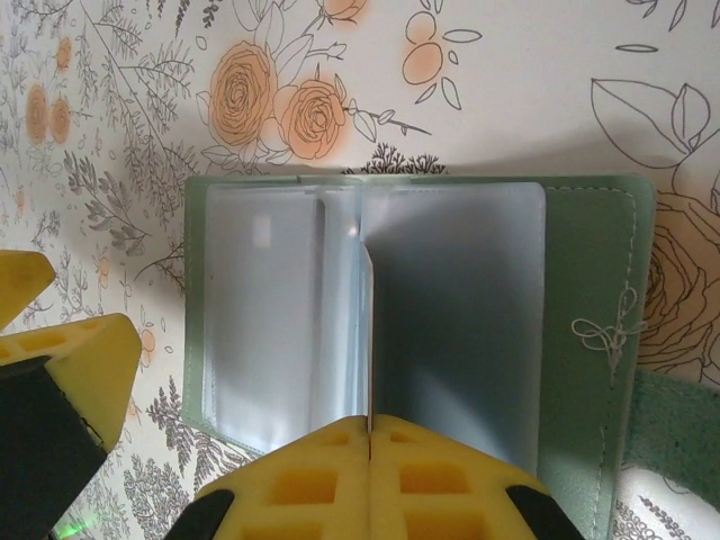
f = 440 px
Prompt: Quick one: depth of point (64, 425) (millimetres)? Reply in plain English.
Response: From the lens, point (64, 425) is about 114 mm away.

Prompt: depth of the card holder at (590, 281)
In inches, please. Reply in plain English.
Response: The camera sees the card holder at (590, 281) at a depth of 3.8 in.

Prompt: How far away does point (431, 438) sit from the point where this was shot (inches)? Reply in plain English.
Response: In this image, the depth of point (431, 438) is roughly 3.1 in.

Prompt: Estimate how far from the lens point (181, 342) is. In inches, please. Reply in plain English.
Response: Point (181, 342) appears at a camera distance of 7.9 in.

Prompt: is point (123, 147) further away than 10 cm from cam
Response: Yes

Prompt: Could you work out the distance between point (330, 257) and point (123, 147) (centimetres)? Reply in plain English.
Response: The actual distance between point (330, 257) and point (123, 147) is close to 15.4 cm.

